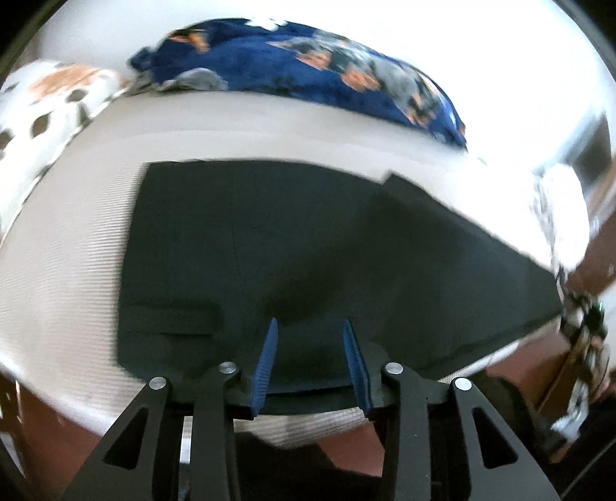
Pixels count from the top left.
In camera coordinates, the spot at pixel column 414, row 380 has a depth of 6.7 cm.
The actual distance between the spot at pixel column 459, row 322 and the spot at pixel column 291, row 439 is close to 19.2 cm.
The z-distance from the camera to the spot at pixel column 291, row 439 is 11.9 cm.
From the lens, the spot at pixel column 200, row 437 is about 4.4 cm away.
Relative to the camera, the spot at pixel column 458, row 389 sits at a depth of 6.0 cm.
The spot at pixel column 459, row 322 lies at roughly 20.3 cm from the camera.
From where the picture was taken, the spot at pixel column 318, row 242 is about 19.1 cm away.
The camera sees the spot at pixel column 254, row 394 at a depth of 6.8 cm.
